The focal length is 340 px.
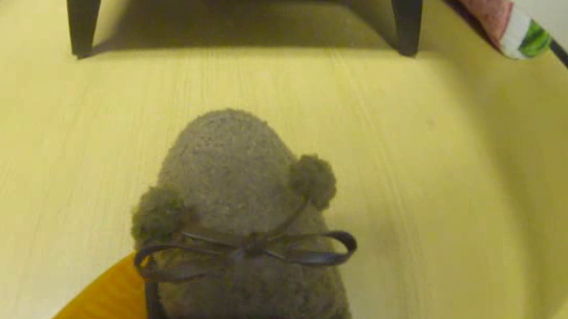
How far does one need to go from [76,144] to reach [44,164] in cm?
3.0

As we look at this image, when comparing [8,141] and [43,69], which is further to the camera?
[43,69]

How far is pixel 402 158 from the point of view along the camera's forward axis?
25.5cm

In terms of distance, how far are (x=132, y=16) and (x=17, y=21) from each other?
0.175 m

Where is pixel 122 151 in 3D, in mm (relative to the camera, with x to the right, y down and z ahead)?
(-113, -5, 224)

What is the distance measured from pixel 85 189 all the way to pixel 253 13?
0.908ft

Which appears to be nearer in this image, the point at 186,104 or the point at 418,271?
the point at 418,271

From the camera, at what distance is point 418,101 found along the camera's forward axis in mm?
295

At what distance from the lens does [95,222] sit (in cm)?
19.0

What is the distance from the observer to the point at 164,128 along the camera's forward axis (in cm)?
24.2

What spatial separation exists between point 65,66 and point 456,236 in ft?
1.233

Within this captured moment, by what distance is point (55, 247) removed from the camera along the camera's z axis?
0.572 feet

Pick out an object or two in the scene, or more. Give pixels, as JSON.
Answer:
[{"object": "fuzzy brown shoe", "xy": [234, 201]}]

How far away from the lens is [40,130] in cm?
22.1

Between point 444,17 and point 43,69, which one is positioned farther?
point 444,17

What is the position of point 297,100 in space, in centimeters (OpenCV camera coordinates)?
(1.2, -5.4, 27.6)

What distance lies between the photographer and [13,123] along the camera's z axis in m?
0.220

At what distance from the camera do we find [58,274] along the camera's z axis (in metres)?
0.165
